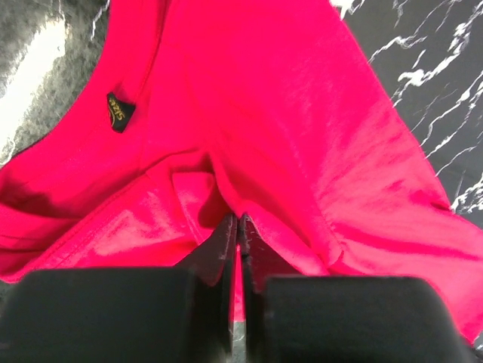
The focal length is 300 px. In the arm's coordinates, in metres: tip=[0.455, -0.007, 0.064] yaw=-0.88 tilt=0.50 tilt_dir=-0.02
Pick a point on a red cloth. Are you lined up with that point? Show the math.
Red cloth: at (266, 117)
Spot straight below the gripper: (218, 188)
Error right in the picture ~ 0.033 m
Error up in the picture ~ 0.039 m
Picture right, in the arm's axes = (cos(yaw), sin(yaw)) = (cos(-0.88), sin(-0.88)) = (0.637, -0.771)
Picture up, in the arm's axes = (-sin(yaw), cos(yaw)) = (0.771, 0.637)
Move = error right * picture right + error up * picture up = 0.033 * (0.637, -0.771) + 0.039 * (0.771, 0.637) = (0.051, -0.001) m
New position = tip + move = (0.455, -0.007) + (0.051, -0.001) = (0.506, -0.008) m
Distance to move = sqrt(0.051**2 + (-0.001)**2) = 0.051 m
Lined up (within 0.02 m)? 0.051 >= 0.02, so no
